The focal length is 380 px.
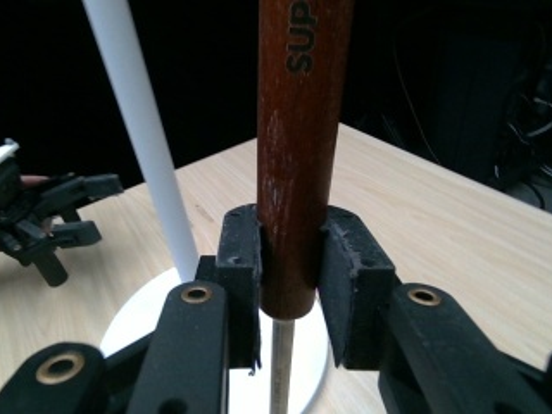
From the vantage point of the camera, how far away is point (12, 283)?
431 millimetres

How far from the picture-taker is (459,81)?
116.1 centimetres

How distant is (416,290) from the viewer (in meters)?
0.074

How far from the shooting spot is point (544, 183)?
4.481 ft

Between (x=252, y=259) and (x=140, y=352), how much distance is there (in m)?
0.027

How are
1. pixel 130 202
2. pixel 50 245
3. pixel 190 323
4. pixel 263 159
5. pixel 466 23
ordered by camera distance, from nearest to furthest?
1. pixel 190 323
2. pixel 263 159
3. pixel 50 245
4. pixel 130 202
5. pixel 466 23

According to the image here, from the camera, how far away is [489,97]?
1.124 metres

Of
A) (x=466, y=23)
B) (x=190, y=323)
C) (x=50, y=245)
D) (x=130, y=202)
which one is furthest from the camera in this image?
(x=466, y=23)

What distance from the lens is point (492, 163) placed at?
1202mm

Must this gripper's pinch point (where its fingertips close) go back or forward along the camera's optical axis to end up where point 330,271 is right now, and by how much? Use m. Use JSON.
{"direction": "back", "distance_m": 0.024}

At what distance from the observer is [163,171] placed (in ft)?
0.700

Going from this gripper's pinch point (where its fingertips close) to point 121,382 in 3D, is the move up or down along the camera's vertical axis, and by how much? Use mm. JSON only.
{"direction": "down", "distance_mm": 22}

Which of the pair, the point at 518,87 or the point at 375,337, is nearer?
the point at 375,337

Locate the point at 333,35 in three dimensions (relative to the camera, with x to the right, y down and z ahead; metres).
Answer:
(0.011, -0.032, 0.070)

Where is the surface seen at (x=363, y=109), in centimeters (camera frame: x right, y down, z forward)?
(30.1, -34.0, 132.8)

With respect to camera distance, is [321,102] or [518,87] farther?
[518,87]

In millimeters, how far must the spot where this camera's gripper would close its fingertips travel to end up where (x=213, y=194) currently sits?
438

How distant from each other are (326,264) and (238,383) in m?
0.250

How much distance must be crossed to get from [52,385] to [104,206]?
0.542 m

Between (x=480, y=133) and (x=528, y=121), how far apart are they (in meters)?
0.183

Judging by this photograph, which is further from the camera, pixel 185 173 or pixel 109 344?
pixel 185 173

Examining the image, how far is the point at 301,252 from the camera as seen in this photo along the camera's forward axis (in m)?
0.092

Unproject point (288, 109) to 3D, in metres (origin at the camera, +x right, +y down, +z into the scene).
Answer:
(0.002, -0.020, 0.075)

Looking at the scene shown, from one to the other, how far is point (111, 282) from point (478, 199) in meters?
0.450

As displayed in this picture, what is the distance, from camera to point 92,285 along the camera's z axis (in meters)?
0.416

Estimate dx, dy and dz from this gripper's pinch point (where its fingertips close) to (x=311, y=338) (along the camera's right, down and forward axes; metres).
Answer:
(0.029, 0.106, 0.215)

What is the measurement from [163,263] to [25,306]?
0.522 feet
